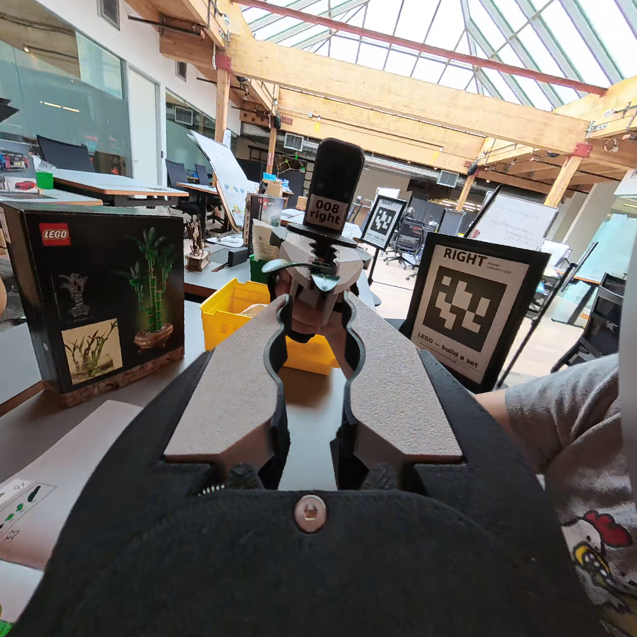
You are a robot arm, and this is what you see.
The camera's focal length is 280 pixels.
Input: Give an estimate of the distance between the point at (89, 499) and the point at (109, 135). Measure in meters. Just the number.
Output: 6.657
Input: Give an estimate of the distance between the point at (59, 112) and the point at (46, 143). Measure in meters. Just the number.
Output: 2.255
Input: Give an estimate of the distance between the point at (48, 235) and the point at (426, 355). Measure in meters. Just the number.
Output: 0.413
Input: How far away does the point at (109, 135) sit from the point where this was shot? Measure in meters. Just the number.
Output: 4.748
